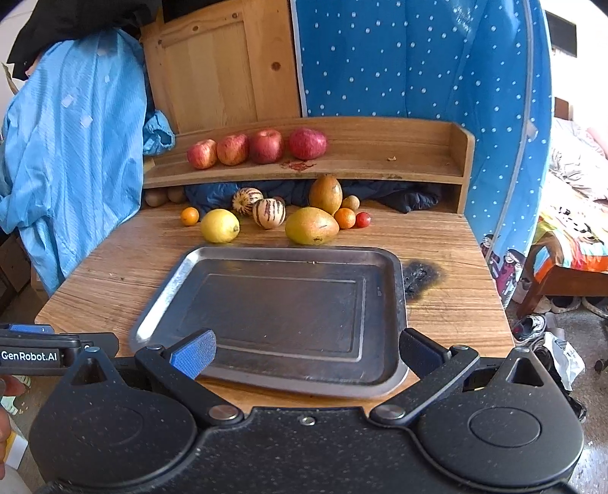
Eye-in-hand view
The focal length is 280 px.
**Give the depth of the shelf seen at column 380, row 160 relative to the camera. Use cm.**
~47 centimeters

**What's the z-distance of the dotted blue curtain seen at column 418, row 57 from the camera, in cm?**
~37 centimeters

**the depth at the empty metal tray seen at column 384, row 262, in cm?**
~35 centimeters

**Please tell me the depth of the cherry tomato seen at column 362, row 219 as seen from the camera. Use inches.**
~17 inches

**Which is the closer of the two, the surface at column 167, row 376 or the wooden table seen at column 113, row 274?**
the surface at column 167, row 376

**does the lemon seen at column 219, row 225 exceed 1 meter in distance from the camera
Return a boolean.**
false

